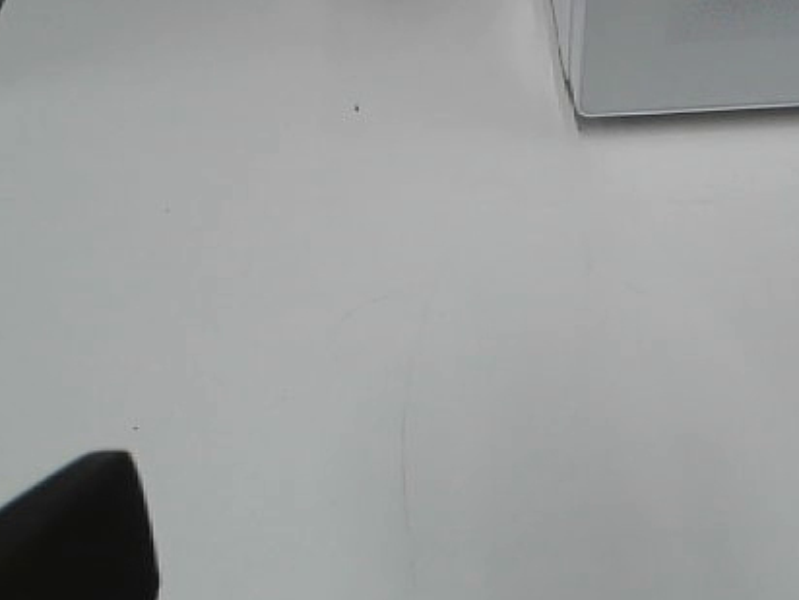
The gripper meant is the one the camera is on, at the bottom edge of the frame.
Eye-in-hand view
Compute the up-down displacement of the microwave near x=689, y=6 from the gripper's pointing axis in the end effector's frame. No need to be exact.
Up by 5 cm.
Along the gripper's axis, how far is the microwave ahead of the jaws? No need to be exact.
41 cm.
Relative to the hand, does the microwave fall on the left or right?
Right.
